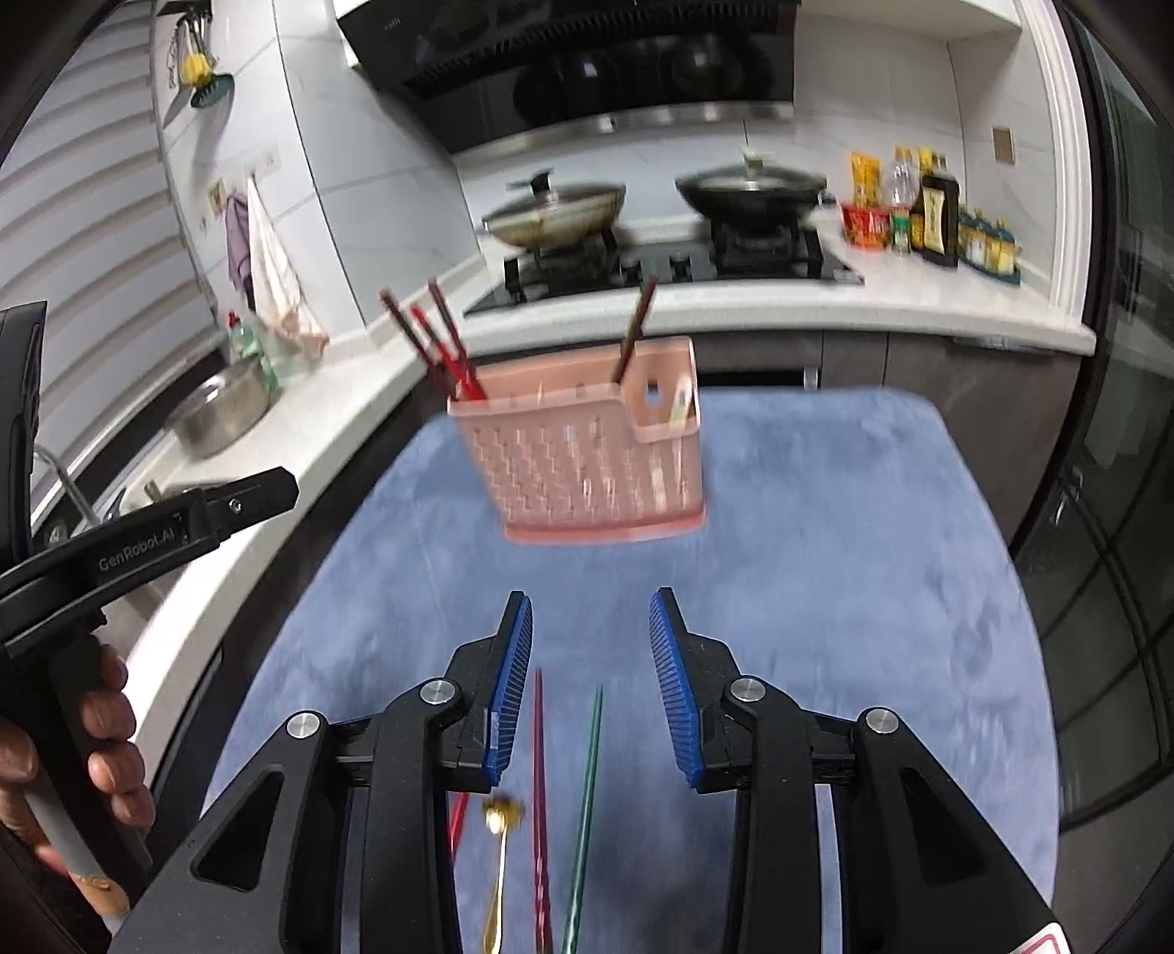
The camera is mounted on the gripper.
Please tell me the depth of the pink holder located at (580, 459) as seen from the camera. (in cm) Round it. approx. 34 centimeters
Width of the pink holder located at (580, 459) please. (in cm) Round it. approx. 18 centimeters
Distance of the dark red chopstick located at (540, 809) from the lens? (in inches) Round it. approx. 9 inches
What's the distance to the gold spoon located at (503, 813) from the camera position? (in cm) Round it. approx. 23 centimeters
